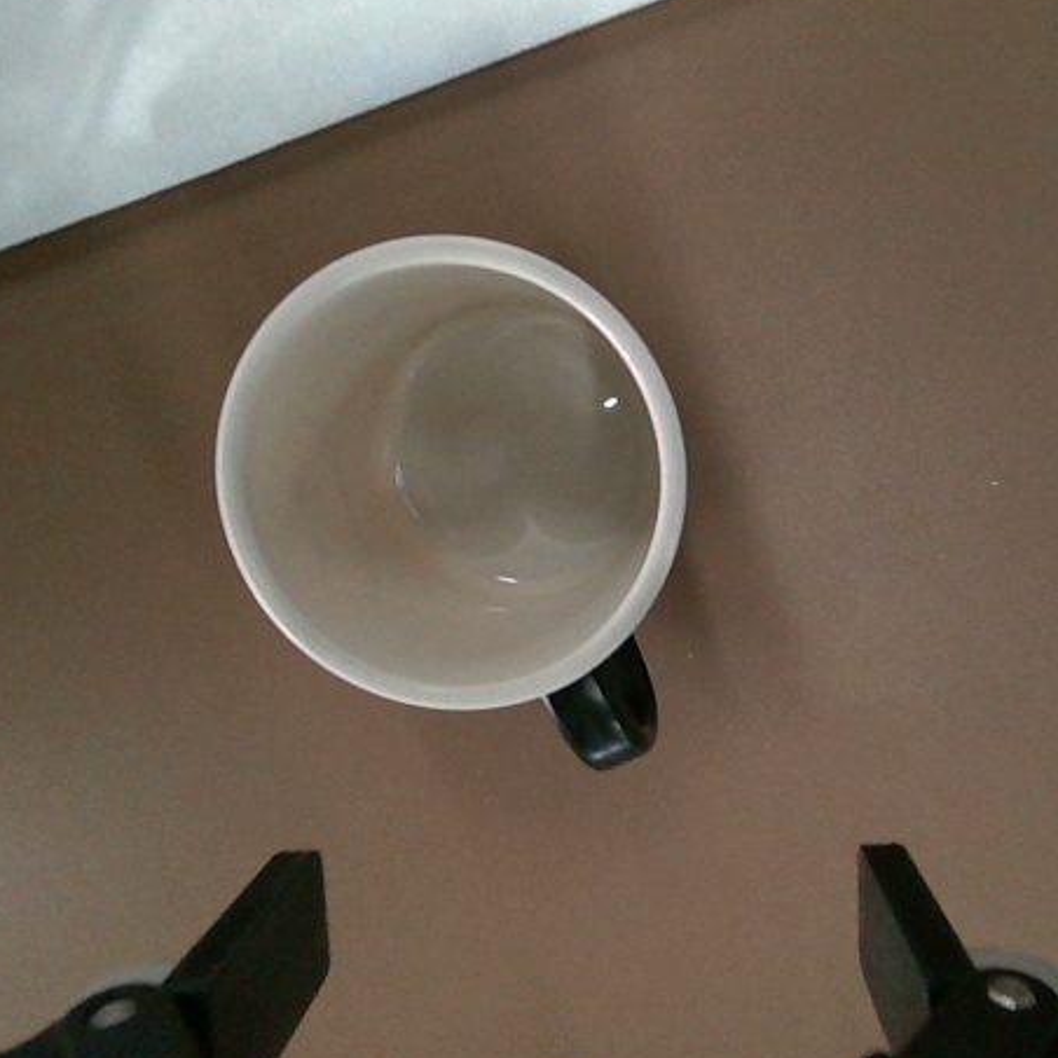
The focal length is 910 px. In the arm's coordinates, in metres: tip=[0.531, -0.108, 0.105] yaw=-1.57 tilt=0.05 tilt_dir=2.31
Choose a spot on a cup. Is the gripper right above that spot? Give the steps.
Cup: at (452, 443)
Where the gripper would land: (611, 762)
Error right in the image ≈ -0.050 m
Error up in the image ≈ 0.070 m
Image right, in the arm's axes = (cos(yaw), sin(yaw)) = (cos(-1.57), sin(-1.57)) = (0.001, -1.000)
Image up, in the arm's axes = (-sin(yaw), cos(yaw)) = (1.000, 0.001)
Move = error right · image right + error up · image up = -0.050 · (0.001, -1.000) + 0.070 · (1.000, 0.001) = (0.070, 0.050) m
Goal = tip + move = (0.531, -0.108) + (0.070, 0.050) = (0.601, -0.058) m
Distance to move = √(0.070² + 0.050²) = 0.086 m
Lined up (within 0.02 m)? 0.086 ≥ 0.02, so no
